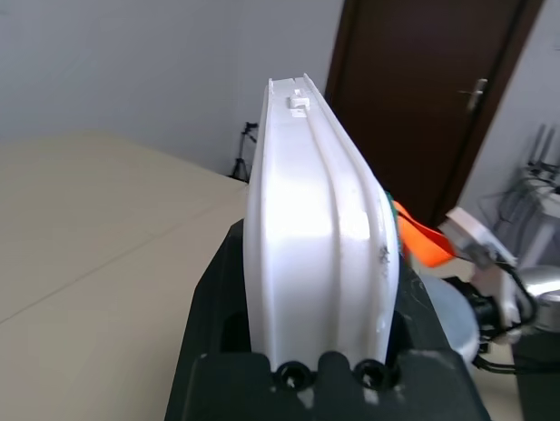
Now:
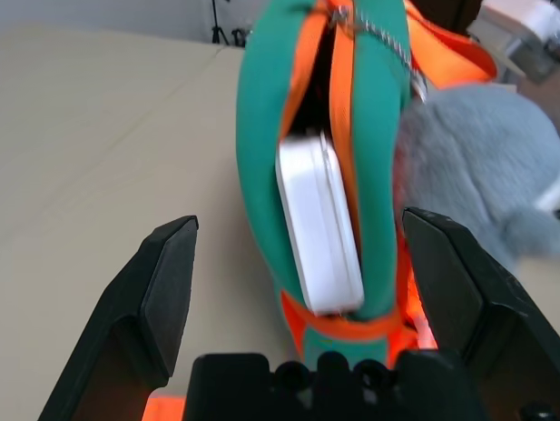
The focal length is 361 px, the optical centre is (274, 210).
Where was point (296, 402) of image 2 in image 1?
on the gripper
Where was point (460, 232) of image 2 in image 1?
on the gripper
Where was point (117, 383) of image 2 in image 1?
on the gripper
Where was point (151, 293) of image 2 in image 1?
on the gripper
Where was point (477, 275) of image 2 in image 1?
on the gripper
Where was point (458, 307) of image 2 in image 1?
on the gripper
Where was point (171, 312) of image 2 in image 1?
on the gripper
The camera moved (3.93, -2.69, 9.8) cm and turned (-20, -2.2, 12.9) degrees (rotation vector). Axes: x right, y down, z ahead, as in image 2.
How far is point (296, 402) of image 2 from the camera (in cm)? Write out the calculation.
In image 1: it moves with the camera, so can't triangulate
Depth by eye ≈ 5.8 cm
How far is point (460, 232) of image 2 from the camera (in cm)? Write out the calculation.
In image 1: it moves with the camera, so can't triangulate
Depth by eye ≈ 9.5 cm
